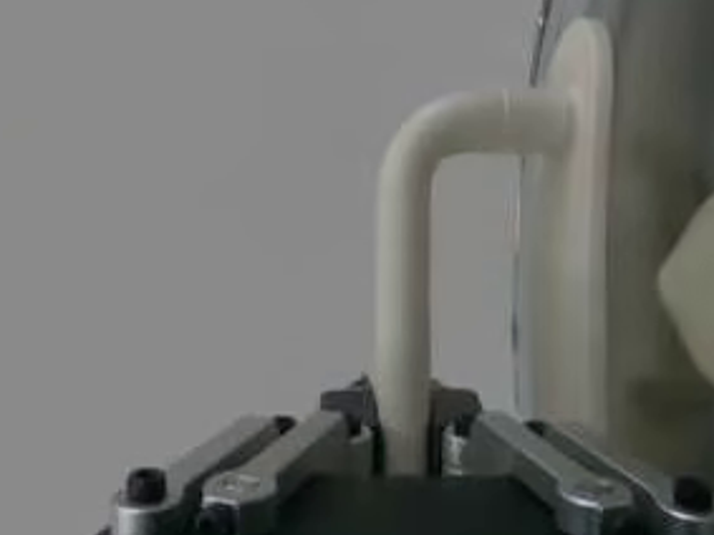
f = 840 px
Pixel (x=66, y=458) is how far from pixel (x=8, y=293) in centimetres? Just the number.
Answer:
10.7
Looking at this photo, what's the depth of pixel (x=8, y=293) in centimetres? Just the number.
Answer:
51.5
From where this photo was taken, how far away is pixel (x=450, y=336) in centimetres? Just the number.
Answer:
53.3
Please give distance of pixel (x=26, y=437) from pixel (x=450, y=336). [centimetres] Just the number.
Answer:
26.9
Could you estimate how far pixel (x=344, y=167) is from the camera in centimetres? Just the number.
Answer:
52.1
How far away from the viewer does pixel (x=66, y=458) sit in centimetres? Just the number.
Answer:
52.1
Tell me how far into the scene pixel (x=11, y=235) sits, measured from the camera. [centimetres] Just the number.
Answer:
51.3
